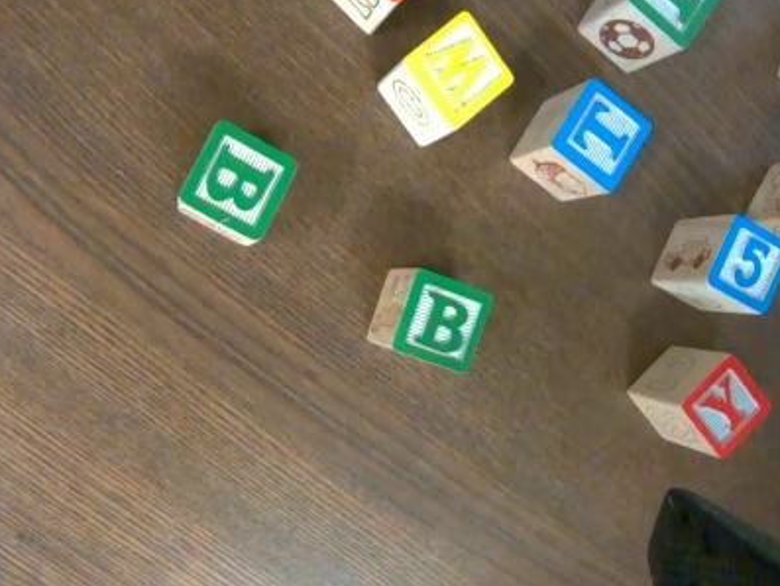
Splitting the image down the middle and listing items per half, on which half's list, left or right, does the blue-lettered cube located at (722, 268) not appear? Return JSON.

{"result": "left"}

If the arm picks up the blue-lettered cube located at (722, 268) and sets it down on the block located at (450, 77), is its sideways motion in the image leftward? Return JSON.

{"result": "yes"}

